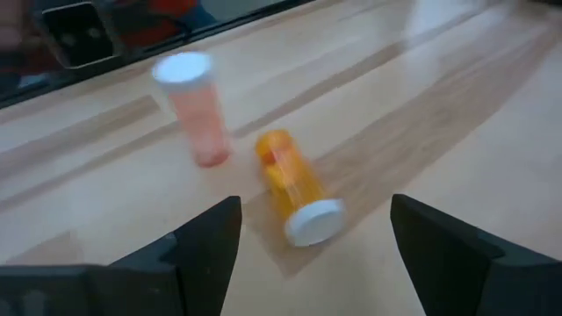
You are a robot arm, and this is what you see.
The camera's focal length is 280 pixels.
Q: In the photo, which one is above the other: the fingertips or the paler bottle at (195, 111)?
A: the paler bottle at (195, 111)
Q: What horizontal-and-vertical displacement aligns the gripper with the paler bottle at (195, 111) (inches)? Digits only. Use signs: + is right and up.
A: (-2.1, 1.1)
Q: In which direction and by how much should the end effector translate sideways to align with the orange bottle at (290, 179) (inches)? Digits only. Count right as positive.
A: -0.3
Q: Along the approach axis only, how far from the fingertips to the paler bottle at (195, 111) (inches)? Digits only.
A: 1.7
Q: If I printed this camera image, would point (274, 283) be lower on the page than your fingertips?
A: yes
